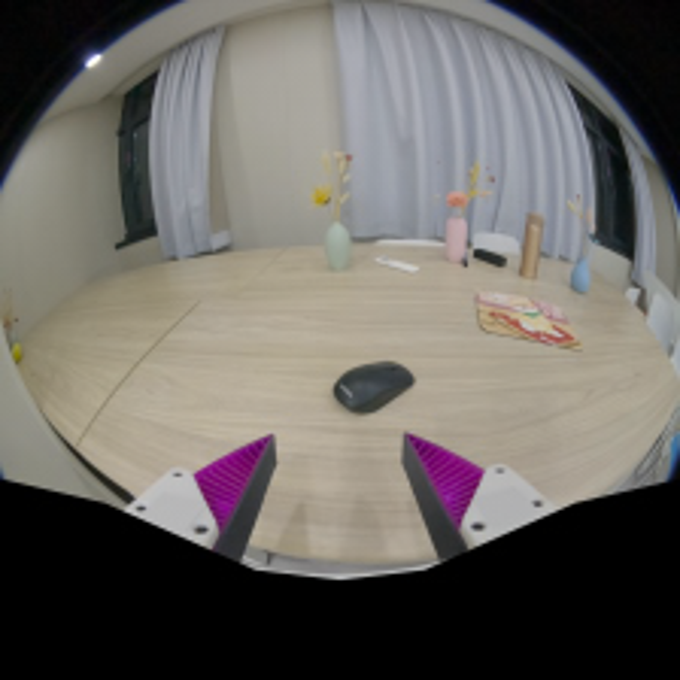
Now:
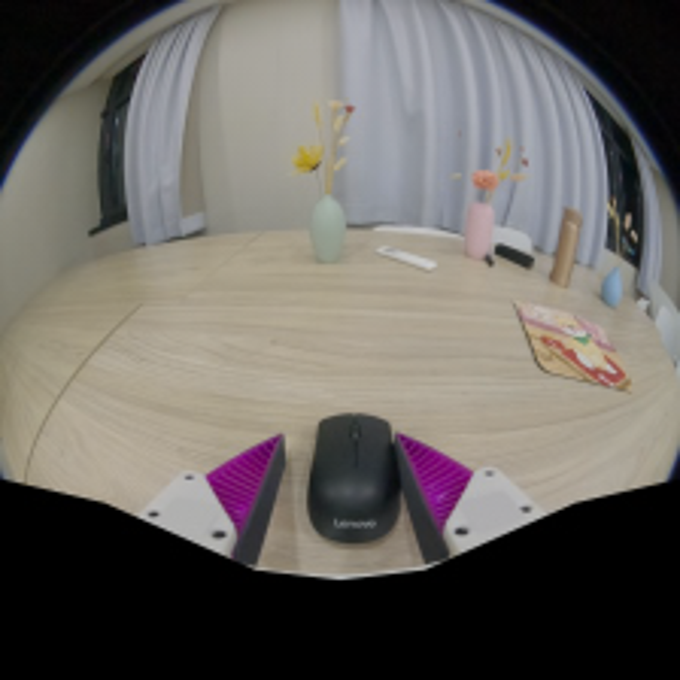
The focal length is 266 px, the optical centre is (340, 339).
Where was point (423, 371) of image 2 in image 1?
[397, 330]
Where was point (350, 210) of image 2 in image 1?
[356, 228]
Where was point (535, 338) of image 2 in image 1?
[484, 313]
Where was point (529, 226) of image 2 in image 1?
[516, 229]
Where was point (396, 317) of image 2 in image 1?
[383, 302]
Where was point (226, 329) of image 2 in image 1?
[273, 313]
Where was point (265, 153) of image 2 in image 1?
[281, 178]
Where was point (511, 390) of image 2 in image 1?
[455, 339]
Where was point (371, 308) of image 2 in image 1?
[368, 298]
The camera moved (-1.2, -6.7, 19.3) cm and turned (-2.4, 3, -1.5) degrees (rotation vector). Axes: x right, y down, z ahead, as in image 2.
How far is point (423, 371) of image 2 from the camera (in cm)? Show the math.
Match in image 1: (397, 330)
Lens distortion: small
With the camera's turn undone = (397, 330) rotated by (2.4, -3, 1.5) degrees = (383, 320)
Disparity in y = 320 - 371 = -51 px
Pixels from centre = 320 - 339 = -19 px
Depth = (focal length * move down - pixels from centre * move ahead) / disparity = (266 * (-6.7) - (-19) * 19.3) / (-51) = (-1782.2 - (-366.7)) / (-51) = -1415.5 / (-51) = 27.8 cm
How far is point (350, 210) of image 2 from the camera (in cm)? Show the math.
Match in image 1: (356, 228)
Lens distortion: too large to triangulate
Depth by eye ~ 105.3 cm
